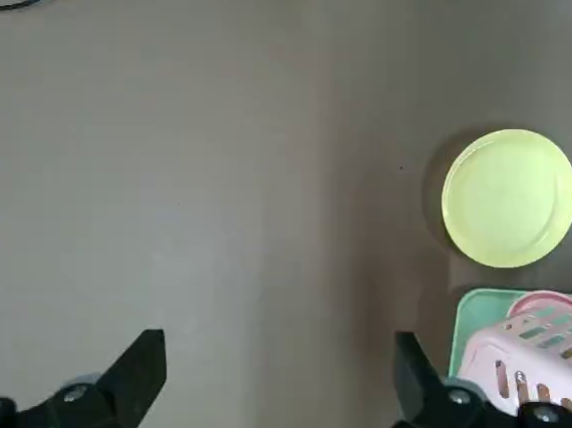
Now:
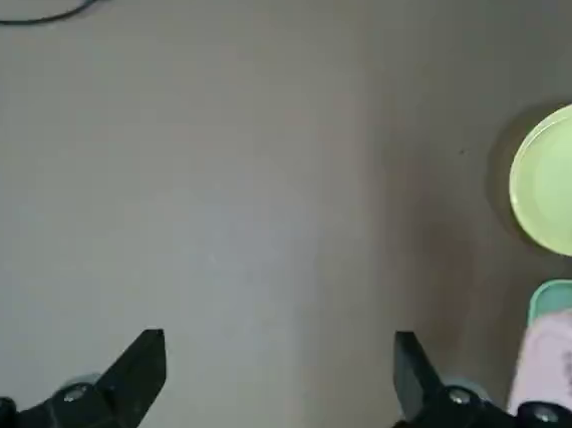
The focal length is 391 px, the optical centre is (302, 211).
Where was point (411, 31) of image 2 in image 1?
[359, 54]
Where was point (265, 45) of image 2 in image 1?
[221, 55]
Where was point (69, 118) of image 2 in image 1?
[15, 111]
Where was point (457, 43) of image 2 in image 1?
[399, 68]
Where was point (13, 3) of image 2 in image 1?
out of view
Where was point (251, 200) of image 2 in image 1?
[200, 203]
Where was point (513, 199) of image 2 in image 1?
[444, 213]
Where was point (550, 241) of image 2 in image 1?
[475, 252]
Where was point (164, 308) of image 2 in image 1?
[105, 308]
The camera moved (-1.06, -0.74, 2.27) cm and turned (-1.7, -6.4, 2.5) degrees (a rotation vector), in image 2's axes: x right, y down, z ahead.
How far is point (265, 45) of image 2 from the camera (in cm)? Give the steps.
Same point in image 1: (221, 55)
Lens distortion: small
Corrected for the turn = (221, 55) rotated by (1.7, 6.4, -2.5) degrees = (258, 47)
Disparity in x = 258 - 265 = -7 px, too small to triangulate
Depth ≈ 48.0 cm
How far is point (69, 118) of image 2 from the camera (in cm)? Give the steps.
Same point in image 1: (15, 111)
Lens distortion: small
Corrected for the turn = (15, 111) rotated by (1.7, 6.4, -2.5) degrees = (72, 117)
Disparity in x = 72 - 69 = 3 px, too small to triangulate
Depth ≈ 51.1 cm
